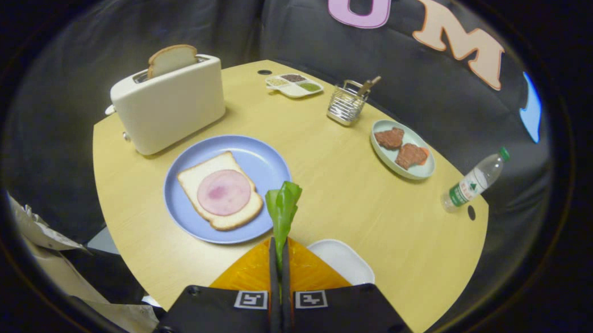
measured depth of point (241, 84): 528 mm
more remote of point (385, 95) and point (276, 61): Point (276, 61)
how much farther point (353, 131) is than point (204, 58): 182 mm
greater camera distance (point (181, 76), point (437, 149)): Point (437, 149)
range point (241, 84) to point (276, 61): 399 mm
